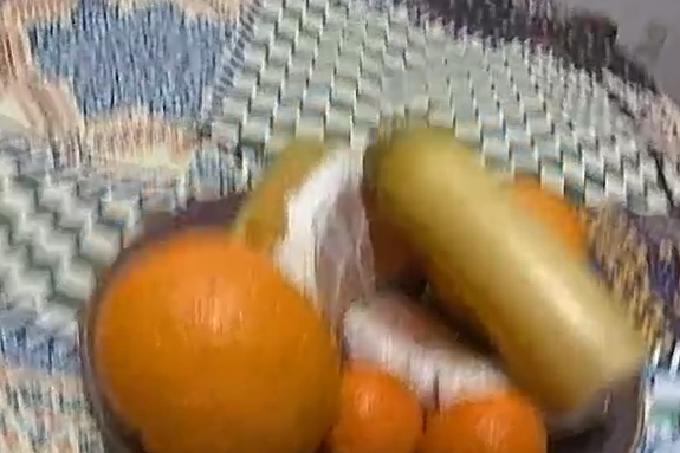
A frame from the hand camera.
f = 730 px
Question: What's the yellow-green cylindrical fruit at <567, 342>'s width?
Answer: 36 mm

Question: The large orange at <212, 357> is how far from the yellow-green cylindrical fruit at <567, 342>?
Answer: 100 mm

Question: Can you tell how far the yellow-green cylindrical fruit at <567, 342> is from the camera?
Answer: 194 mm

